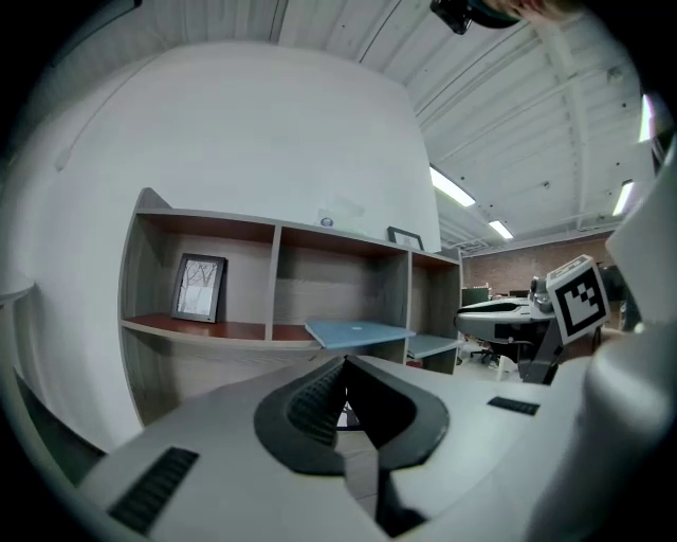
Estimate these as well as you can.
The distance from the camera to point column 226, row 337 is 22.9 centimetres.
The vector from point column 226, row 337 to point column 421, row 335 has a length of 58.4 centimetres.
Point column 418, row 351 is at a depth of 36.3 centimetres.
